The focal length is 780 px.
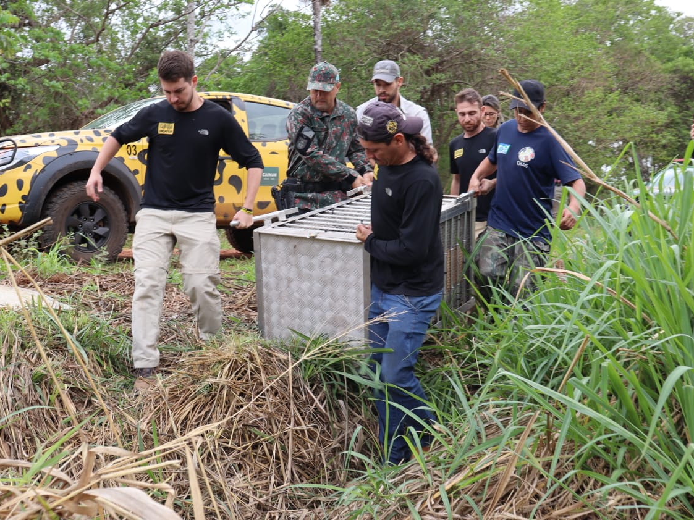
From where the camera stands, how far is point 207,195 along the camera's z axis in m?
4.88

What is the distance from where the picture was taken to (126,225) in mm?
7507

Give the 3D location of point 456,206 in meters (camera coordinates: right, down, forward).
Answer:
(0.67, -0.33, 4.85)

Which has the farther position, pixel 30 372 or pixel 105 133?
pixel 105 133

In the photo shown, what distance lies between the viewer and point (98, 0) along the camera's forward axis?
18.2 metres

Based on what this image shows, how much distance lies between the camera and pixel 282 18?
63.5 ft

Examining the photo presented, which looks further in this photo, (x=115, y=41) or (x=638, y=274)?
(x=115, y=41)

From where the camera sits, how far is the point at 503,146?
4.99 metres

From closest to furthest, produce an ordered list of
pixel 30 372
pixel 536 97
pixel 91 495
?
pixel 91 495 → pixel 30 372 → pixel 536 97

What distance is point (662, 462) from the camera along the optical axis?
2.29m

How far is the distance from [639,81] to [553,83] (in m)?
6.43

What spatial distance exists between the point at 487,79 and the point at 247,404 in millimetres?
15987

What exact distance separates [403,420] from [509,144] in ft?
6.67

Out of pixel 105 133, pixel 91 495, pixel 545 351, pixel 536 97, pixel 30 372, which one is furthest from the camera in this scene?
pixel 105 133

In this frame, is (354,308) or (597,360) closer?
(597,360)

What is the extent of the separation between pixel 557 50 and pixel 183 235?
16.9 meters

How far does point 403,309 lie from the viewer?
3.84m

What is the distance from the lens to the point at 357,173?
5618 mm

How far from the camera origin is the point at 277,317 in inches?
178

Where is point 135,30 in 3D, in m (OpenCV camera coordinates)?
(-5.00, -5.43, 18.27)

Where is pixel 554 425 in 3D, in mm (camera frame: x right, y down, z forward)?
(711, 569, 2710)

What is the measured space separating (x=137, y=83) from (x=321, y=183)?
1364 centimetres

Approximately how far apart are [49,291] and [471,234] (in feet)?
9.77
